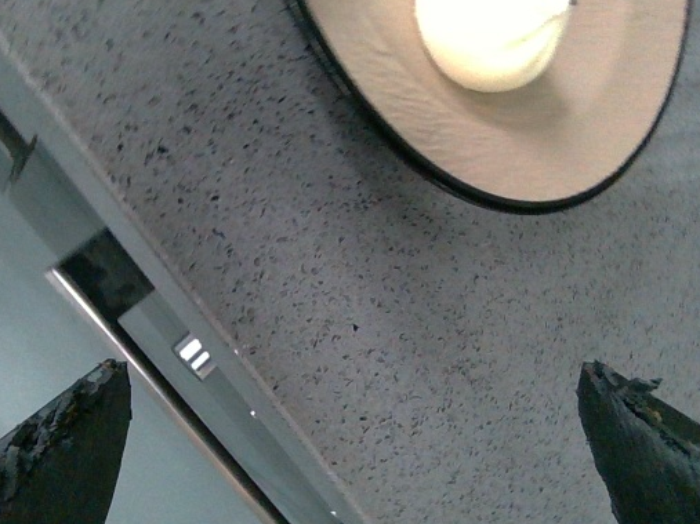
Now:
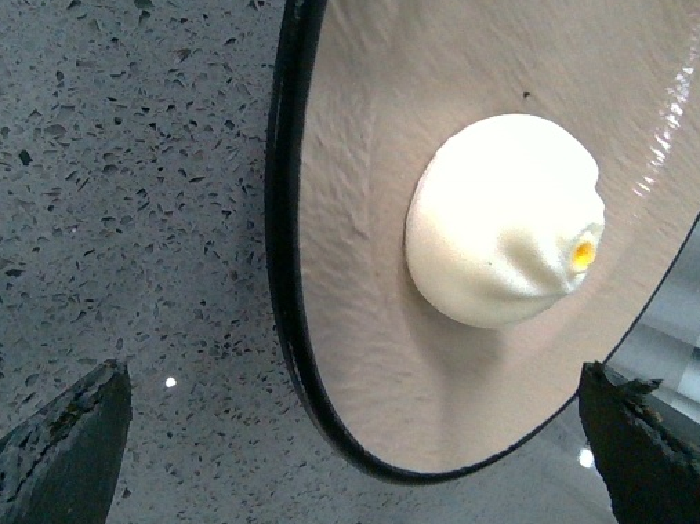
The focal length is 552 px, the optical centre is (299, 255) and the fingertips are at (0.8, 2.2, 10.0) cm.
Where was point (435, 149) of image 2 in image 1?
out of view
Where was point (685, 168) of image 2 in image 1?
out of view
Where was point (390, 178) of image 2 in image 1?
[392, 24]
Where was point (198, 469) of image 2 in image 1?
[395, 298]
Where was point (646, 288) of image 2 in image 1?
out of view
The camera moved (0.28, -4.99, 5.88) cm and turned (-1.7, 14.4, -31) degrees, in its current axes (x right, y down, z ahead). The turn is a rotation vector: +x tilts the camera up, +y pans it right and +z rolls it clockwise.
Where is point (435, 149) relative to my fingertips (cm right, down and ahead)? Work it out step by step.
Same point in image 1: out of view, so can't triangulate
Estimated depth ~ 14.1 cm
Right of the camera = (x - centre x) * depth / focal length = (435 - 299) * 14.1 / 552 = 3.5 cm
Down from the camera = (y - centre y) * depth / focal length = (149 - 255) * 14.1 / 552 = -2.7 cm
Offset = (right, down, depth) - fingertips = (3.5, -2.7, 14.1) - (0.8, 2.2, 10.0) = (2.7, -4.9, 4.1) cm
Between the fingers? no
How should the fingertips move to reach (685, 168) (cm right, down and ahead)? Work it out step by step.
Same point in image 1: out of view, so can't triangulate
Estimated depth ~ 21.3 cm
Right of the camera ~ 15.1 cm
Down from the camera ~ -3.4 cm
Offset = (right, down, depth) - fingertips = (15.1, -3.4, 21.3) - (0.8, 2.2, 10.0) = (14.3, -5.6, 11.3) cm
Between the fingers? no
